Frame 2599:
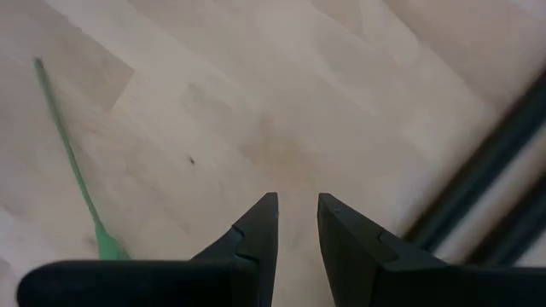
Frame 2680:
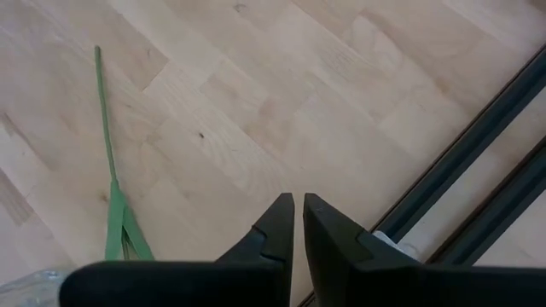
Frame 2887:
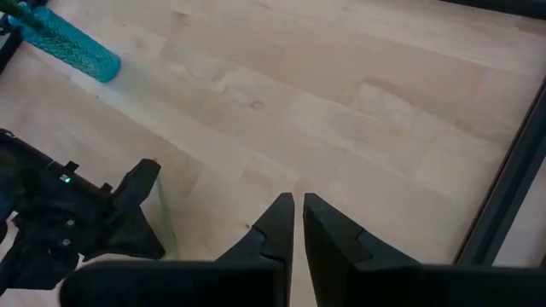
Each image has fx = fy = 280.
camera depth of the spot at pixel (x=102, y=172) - 0.410 m
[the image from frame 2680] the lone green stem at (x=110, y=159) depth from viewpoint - 0.307 m
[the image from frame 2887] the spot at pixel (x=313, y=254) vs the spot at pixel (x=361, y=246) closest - the spot at pixel (x=361, y=246)
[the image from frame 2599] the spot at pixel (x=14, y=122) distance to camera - 0.266 m
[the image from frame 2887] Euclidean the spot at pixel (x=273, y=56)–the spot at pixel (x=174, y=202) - 0.232 m
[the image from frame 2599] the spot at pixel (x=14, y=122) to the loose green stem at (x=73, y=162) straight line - 0.071 m
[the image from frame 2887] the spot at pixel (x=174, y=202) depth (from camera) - 0.356 m
